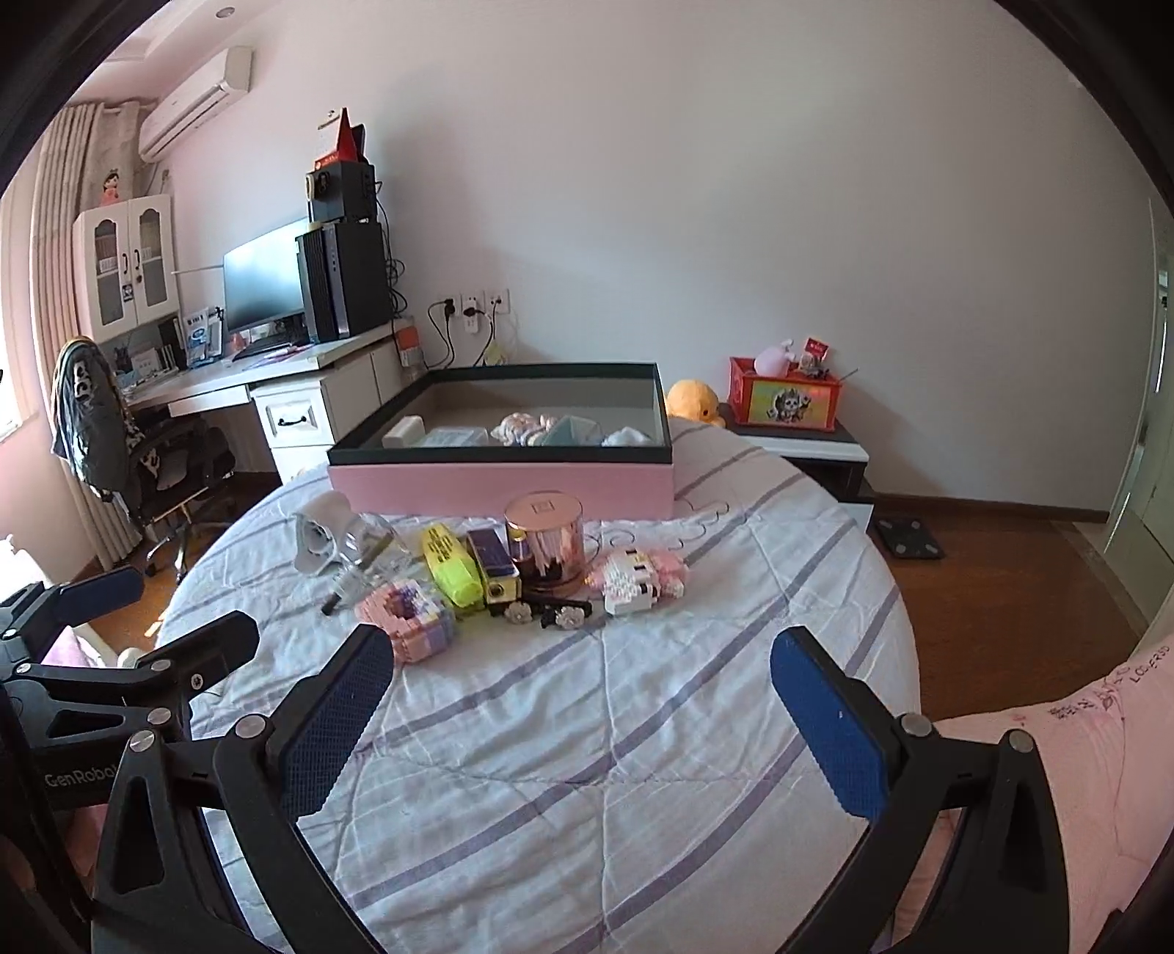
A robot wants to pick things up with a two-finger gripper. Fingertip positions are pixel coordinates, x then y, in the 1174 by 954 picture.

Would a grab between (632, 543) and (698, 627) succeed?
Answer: Yes

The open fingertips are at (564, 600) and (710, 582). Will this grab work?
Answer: No

